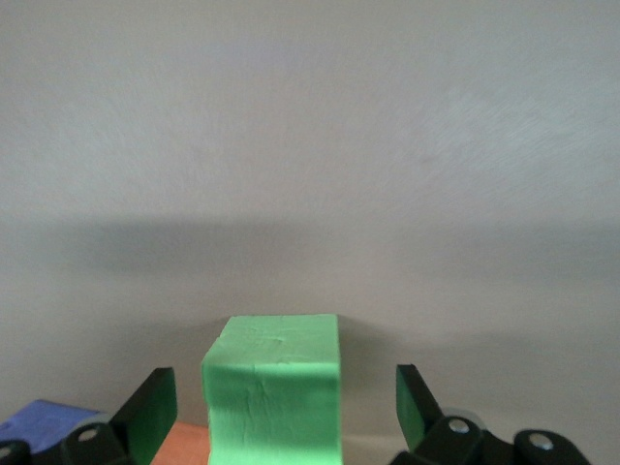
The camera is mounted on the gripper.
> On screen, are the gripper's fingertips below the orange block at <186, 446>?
no
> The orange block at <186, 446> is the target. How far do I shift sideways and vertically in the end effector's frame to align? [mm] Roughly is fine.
left by 59 / down by 63
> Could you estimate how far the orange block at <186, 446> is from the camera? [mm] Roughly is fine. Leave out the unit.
207
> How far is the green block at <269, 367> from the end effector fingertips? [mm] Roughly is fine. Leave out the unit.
20
